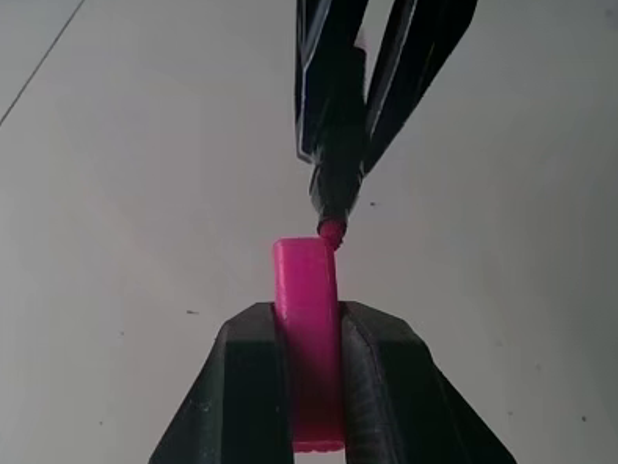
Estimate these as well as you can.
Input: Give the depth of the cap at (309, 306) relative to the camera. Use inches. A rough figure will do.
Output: 4 in
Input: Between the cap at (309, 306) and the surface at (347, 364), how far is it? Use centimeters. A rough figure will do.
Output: 1 cm
